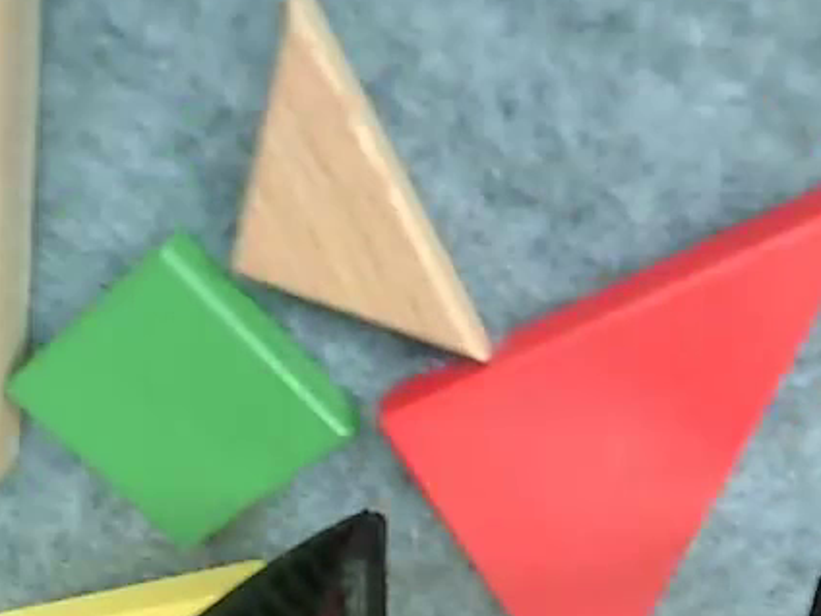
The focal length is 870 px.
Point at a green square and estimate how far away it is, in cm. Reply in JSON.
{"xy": [181, 392], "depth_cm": 11.9}
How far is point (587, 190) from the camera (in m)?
0.111
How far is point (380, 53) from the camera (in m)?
0.104
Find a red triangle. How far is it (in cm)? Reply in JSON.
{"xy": [618, 396], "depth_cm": 11.5}
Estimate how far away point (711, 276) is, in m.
0.106
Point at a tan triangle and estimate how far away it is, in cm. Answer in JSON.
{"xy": [335, 208], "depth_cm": 10.5}
